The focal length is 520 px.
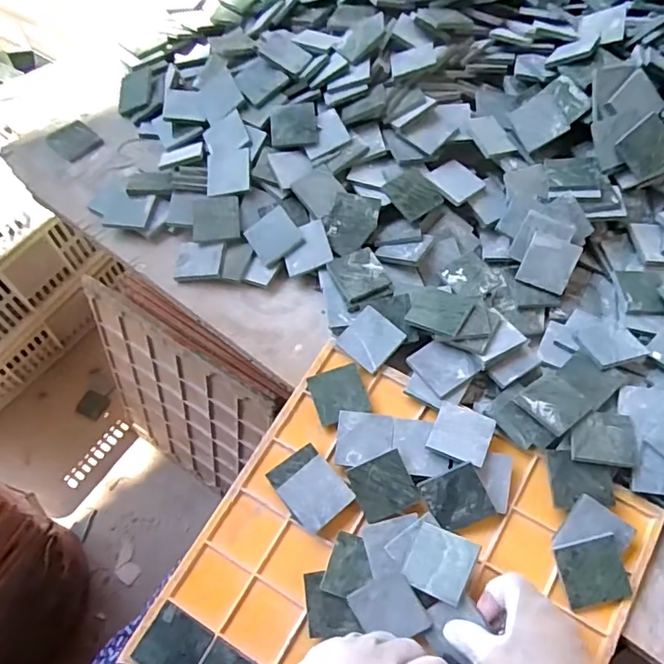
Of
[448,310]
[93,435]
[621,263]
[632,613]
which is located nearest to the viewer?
[632,613]

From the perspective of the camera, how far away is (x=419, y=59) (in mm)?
619

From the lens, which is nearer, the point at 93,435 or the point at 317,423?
the point at 317,423

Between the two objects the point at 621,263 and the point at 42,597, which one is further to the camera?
the point at 42,597

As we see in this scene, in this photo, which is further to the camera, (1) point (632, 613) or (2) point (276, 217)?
(2) point (276, 217)

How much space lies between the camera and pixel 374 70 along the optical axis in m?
0.619

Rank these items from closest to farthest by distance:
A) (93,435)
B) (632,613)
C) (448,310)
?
(632,613) < (448,310) < (93,435)

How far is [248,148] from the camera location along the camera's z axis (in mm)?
594

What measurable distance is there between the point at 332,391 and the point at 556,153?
1.228 ft

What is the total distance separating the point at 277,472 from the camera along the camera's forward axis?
17.78 inches

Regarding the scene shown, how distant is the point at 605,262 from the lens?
1.836ft

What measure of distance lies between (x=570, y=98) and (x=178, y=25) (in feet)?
1.630

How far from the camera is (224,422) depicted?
729 millimetres

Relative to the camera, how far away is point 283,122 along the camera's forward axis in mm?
603

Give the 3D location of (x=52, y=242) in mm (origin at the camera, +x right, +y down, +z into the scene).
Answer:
(-451, -137, 874)

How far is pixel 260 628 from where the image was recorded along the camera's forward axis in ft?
1.319

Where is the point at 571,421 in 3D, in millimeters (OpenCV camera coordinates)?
(205, 79, 437)

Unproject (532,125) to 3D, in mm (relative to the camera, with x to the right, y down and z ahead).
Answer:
(216, -217, 590)

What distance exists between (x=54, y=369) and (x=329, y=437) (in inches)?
30.17

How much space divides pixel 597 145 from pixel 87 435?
90.8 centimetres

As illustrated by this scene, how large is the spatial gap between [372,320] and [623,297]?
0.252 metres

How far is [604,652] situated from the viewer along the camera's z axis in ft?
1.200

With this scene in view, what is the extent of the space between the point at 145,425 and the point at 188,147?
0.508m
